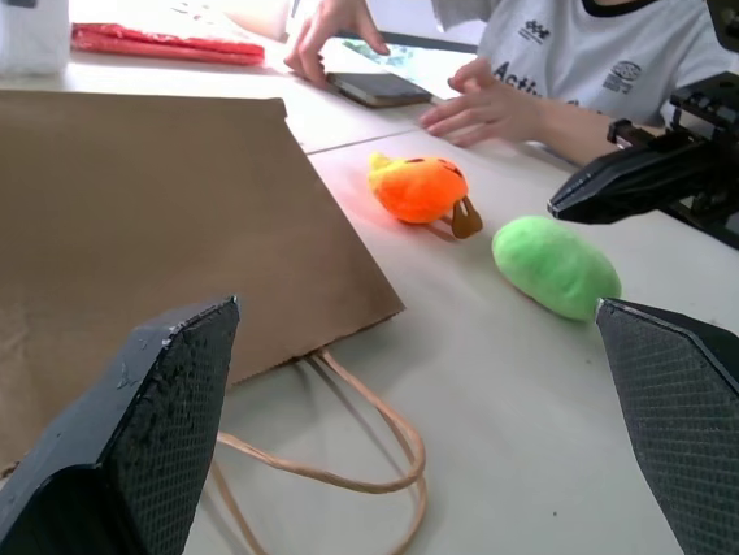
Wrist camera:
Prompt: The spot at pixel (490, 264) vs the green plush toy at (556, 265): is the first one farther from the camera?
Response: yes

Prompt: What's the camera depth reading for the spot at pixel (1, 341) (meters)? Number only.
Response: 0.179

Prompt: I'd like the distance from the camera to the spot at pixel (168, 546). Use meters. Number only.
Response: 0.068

Prompt: How far from the camera would you say the spot at pixel (351, 276) is (meters)? Number only.
Response: 0.287

Prompt: please estimate depth for the spot at pixel (270, 540)
Use meters. Number only.
Response: 0.176

